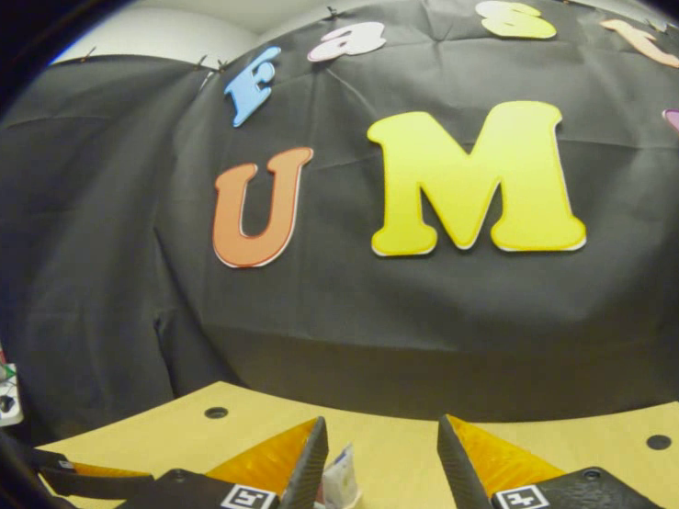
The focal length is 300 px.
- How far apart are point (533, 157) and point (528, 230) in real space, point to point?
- 0.144m.
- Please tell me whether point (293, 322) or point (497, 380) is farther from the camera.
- Point (293, 322).
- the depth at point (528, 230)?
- 0.374m.
